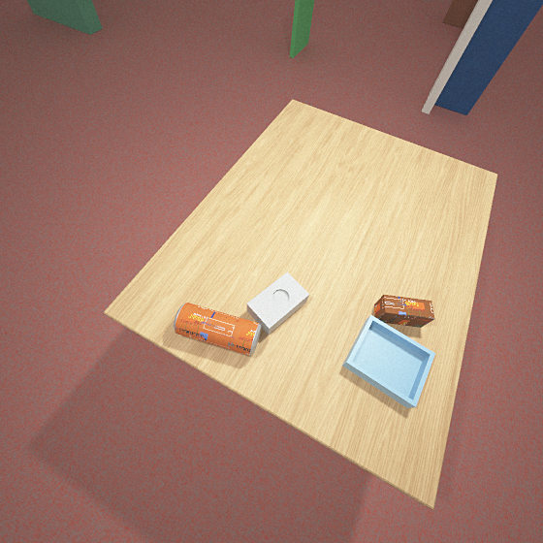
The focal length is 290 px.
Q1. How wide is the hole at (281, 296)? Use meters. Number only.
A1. 0.029

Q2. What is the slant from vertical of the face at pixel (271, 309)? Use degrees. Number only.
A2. 90

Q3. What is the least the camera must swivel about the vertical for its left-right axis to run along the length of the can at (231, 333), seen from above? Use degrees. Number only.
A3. 16

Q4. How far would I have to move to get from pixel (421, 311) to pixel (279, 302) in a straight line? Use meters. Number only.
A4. 0.238

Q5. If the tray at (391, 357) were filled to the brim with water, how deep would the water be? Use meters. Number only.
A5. 0.020

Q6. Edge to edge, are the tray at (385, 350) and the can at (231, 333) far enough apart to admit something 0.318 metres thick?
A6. Nope

